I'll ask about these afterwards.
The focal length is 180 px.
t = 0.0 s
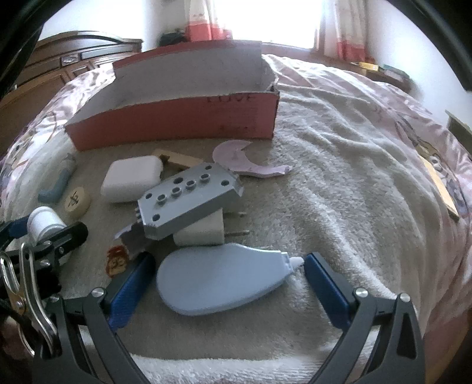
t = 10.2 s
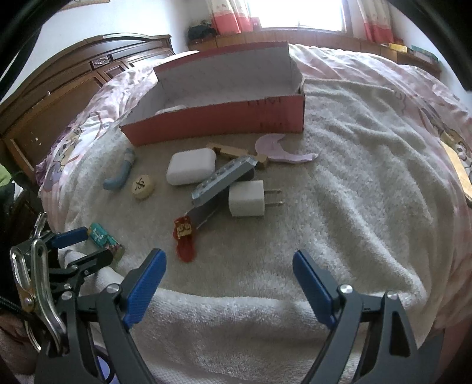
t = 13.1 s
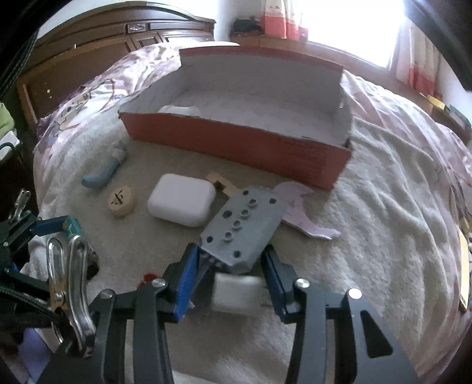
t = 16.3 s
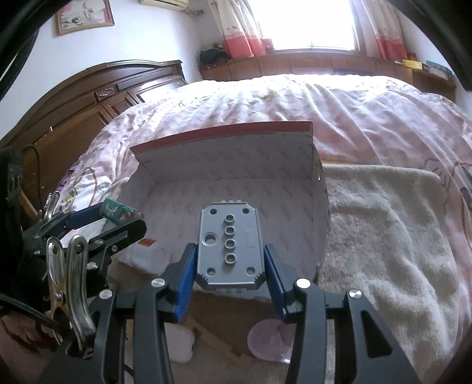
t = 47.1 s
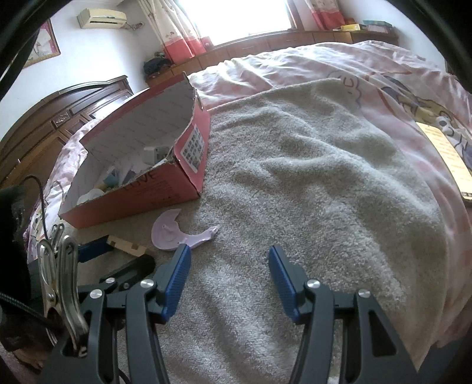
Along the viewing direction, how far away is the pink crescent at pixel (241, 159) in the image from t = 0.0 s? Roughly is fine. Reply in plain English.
15 cm.
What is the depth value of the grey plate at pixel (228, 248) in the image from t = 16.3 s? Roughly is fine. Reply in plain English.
Looks like 11 cm.
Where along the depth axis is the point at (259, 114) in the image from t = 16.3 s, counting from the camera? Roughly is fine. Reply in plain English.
37 cm from the camera.
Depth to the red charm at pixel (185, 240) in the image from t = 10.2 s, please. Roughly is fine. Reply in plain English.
Roughly 15 cm from the viewpoint.
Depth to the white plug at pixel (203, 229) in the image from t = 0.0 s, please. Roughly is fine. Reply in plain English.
Looks like 10 cm.
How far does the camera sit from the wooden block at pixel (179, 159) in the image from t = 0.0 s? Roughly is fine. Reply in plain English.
It's 15 cm away.
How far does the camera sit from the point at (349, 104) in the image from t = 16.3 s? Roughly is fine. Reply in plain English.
30 cm from the camera.
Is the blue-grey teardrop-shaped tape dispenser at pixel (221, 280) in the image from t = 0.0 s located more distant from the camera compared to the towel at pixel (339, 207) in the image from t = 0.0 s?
no
